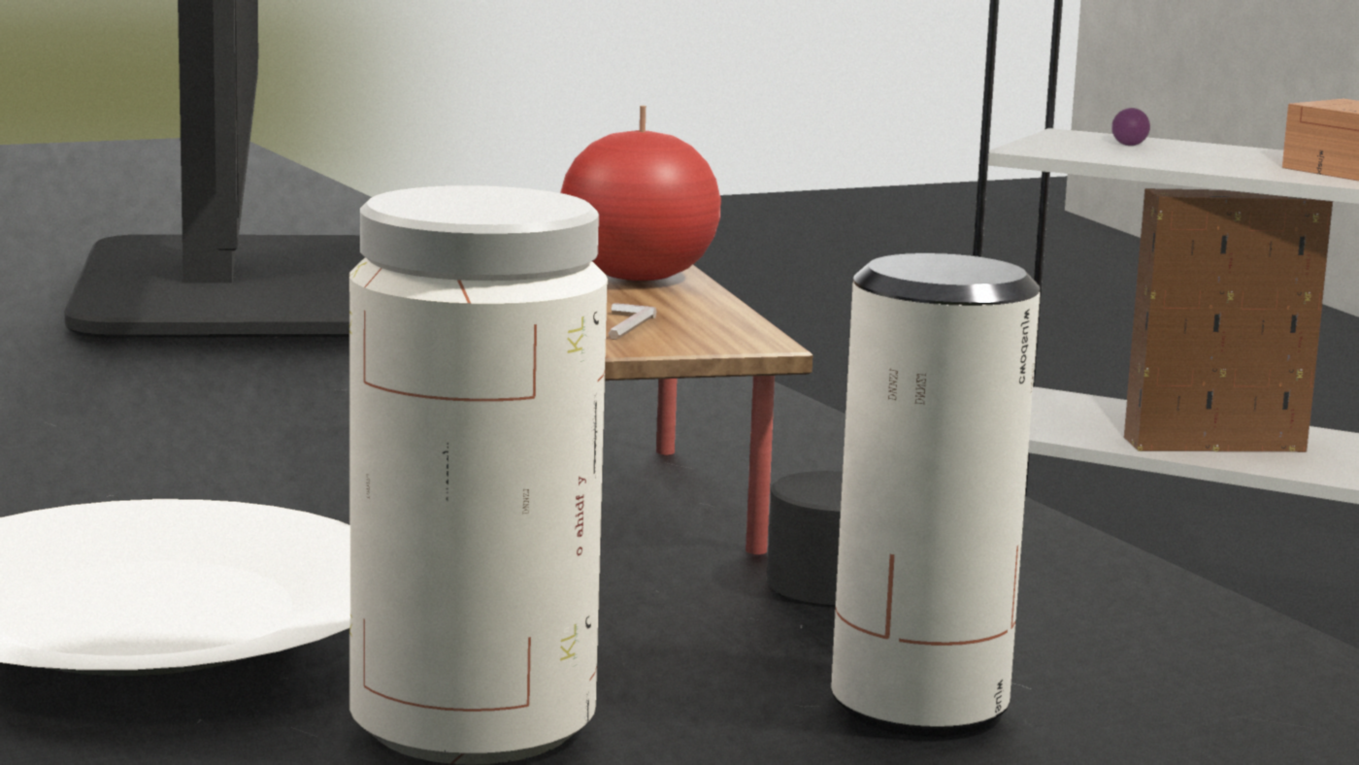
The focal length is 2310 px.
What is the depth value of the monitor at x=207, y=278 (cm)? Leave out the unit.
119.7
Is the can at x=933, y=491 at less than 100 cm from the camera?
Yes.
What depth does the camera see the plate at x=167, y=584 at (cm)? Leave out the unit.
76.3
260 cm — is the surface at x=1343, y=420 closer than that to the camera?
No.
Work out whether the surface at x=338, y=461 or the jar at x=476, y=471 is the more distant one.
surface at x=338, y=461
